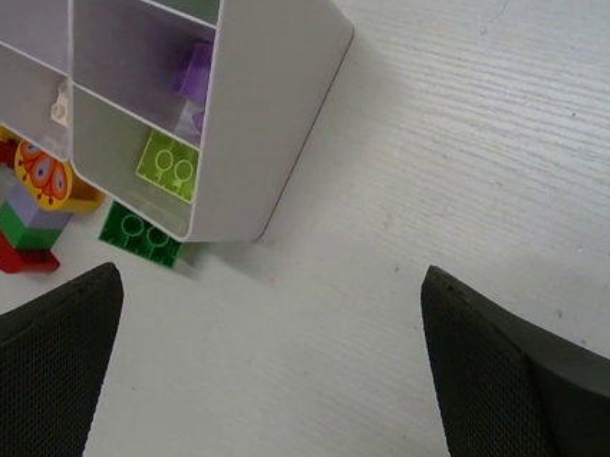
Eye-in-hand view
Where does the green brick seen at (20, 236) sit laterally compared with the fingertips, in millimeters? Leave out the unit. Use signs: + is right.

-185

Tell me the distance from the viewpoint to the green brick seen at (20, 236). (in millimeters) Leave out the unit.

390

